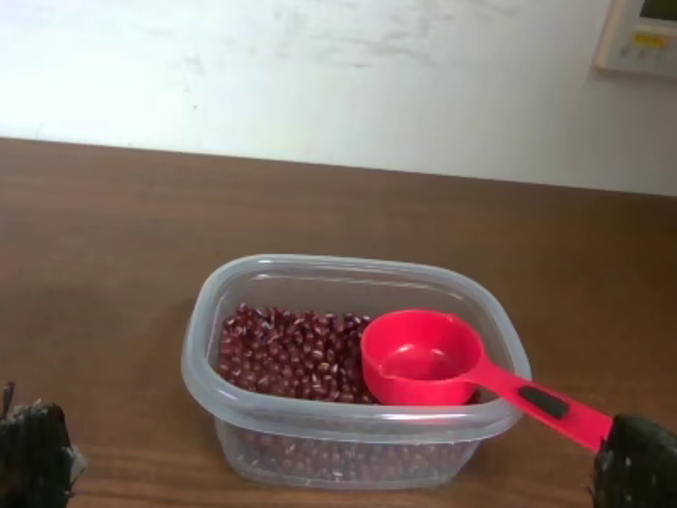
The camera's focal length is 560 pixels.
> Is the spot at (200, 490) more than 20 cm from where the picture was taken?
Yes.
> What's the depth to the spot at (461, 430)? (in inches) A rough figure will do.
Approx. 9 in.
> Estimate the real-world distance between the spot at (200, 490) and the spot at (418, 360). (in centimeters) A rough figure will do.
Approx. 12 cm.
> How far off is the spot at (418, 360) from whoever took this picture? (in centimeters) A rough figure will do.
Approx. 29 cm.
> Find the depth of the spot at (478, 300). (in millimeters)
Approx. 305 mm.
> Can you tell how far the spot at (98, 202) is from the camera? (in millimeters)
Approx. 494 mm.
